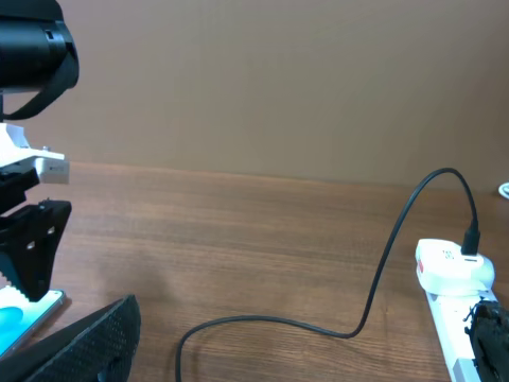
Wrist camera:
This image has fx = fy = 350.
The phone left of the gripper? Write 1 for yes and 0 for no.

1

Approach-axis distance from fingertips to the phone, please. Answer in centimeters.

15.8 cm in the pointing direction.

